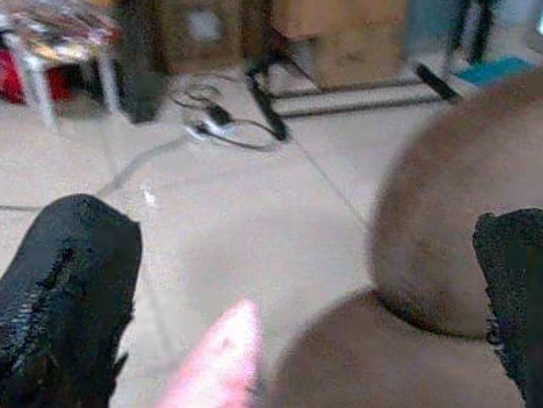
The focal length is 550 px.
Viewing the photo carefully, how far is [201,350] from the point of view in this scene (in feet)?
2.326

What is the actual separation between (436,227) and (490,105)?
0.146m

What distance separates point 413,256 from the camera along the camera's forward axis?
0.619m

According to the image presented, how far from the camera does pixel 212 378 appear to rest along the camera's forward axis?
66.0 centimetres

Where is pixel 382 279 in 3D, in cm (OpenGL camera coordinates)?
(13.4, -9.1, -67.4)

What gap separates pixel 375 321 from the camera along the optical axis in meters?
0.681

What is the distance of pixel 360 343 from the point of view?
0.652 meters

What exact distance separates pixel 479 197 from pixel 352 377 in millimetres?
236

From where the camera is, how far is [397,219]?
0.623 m

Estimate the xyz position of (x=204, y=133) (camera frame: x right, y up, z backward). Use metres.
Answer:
(-0.200, 0.210, -1.650)

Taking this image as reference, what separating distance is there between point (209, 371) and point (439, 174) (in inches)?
13.81

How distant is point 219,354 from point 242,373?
0.037m

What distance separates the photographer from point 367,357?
63.4cm

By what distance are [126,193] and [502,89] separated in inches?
42.68

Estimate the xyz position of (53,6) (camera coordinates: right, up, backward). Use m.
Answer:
(-0.596, 0.540, -1.481)

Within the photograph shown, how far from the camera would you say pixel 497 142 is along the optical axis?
57.9 centimetres

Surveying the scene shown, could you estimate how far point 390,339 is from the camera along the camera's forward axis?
2.150 feet

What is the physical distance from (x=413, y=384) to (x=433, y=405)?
31 millimetres
